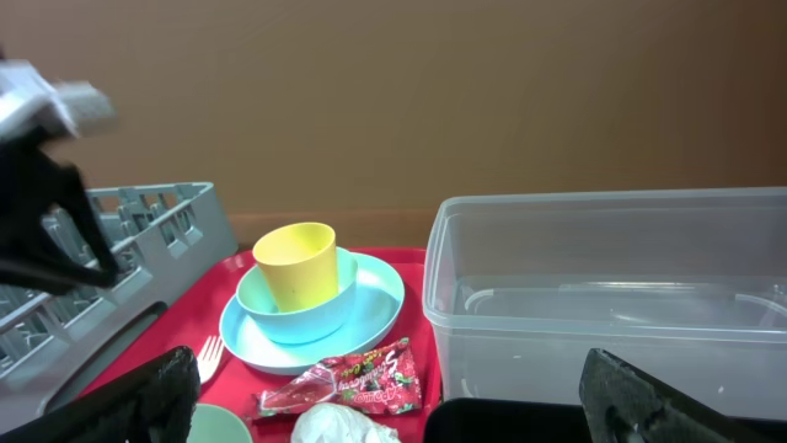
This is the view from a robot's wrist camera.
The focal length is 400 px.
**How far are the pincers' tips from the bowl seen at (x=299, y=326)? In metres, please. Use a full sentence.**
The distance from the fingertips to the bowl seen at (x=299, y=326) is 0.269 metres.

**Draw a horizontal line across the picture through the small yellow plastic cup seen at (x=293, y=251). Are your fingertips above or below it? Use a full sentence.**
In the picture, the fingertips are below the small yellow plastic cup seen at (x=293, y=251).

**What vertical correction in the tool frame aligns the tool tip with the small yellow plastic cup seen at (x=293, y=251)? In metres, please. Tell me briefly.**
You'd move 0.110 metres down.

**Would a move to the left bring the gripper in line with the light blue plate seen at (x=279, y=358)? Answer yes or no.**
yes

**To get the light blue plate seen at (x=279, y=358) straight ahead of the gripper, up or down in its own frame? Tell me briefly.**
It's down.

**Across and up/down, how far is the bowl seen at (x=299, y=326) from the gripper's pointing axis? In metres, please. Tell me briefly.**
Shift 0.080 metres left and 0.156 metres down.

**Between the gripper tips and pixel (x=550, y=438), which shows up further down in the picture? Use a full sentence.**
In the picture, pixel (x=550, y=438) appears further down.

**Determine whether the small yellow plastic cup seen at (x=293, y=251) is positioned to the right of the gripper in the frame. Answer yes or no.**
no

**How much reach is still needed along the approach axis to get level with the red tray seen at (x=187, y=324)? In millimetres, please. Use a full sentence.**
The along-axis distance from the fingertips to the red tray seen at (x=187, y=324) works out to 263 millimetres.

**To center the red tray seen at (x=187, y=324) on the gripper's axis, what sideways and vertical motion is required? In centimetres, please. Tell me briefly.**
Shift 21.6 centimetres left and 20.3 centimetres down.

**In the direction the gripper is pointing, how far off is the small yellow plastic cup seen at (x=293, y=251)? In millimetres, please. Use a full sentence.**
The forward offset of the small yellow plastic cup seen at (x=293, y=251) from the gripper's fingertips along the approach axis is 255 millimetres.

